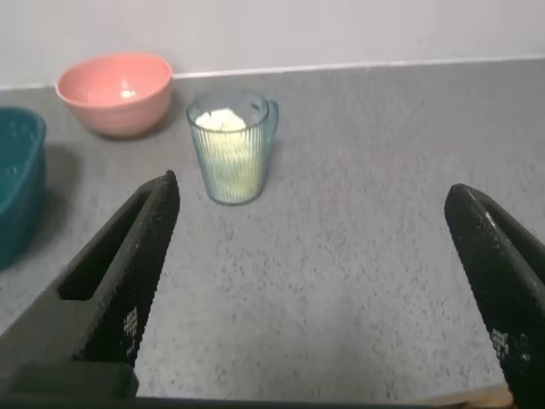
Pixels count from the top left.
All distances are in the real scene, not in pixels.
Going straight from the spot at pixel (136, 205) to the spot at pixel (23, 93) covers 65.7 cm.
In camera coordinates, the spot at pixel (23, 93) has a depth of 61.2 cm.
Seen from the camera, the cup near (227, 150) lies at a depth of 36.6 cm.
The photo places the spot at pixel (184, 199) at a depth of 43.8 cm.
